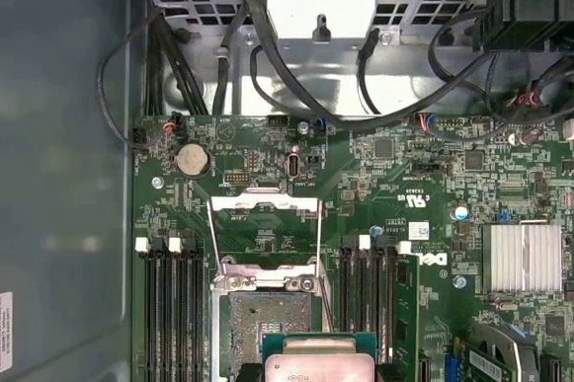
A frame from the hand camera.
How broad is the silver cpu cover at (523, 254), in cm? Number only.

4.7

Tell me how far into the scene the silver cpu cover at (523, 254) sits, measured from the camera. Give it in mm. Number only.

240

